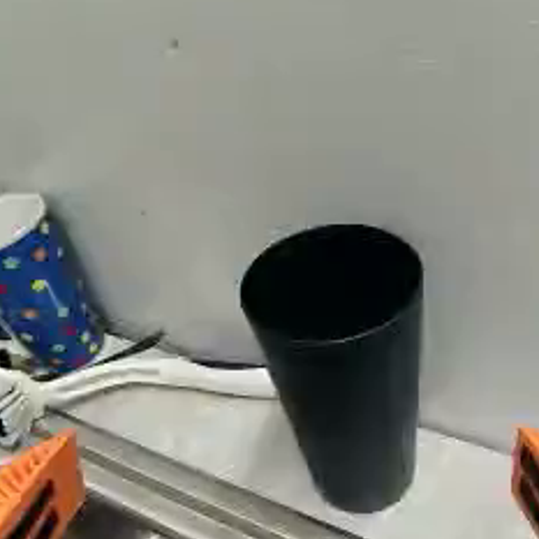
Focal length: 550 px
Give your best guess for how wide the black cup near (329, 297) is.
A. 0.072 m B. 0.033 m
A. 0.072 m
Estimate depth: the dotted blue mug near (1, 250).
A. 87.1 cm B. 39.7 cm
B. 39.7 cm
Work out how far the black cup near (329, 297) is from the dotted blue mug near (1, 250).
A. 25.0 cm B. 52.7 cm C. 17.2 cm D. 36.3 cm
A. 25.0 cm
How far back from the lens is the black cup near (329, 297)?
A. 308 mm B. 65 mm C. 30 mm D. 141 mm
A. 308 mm
